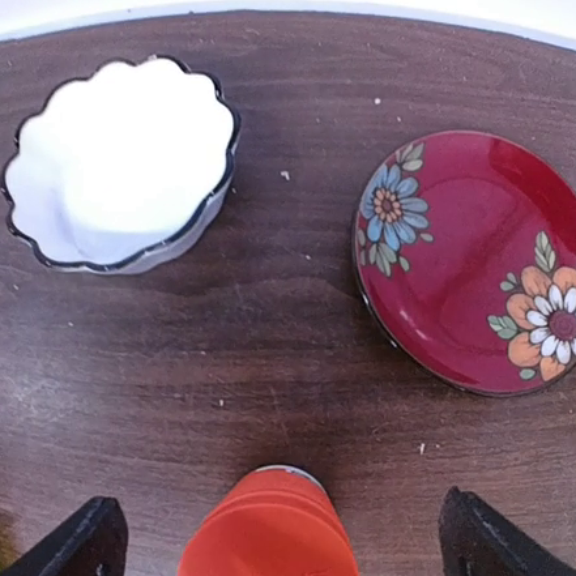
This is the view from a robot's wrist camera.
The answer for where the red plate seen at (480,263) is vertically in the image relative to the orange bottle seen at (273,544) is up.
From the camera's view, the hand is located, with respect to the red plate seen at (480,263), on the left.
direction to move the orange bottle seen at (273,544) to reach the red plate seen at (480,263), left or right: right
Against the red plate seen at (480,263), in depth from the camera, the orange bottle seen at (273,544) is closer.
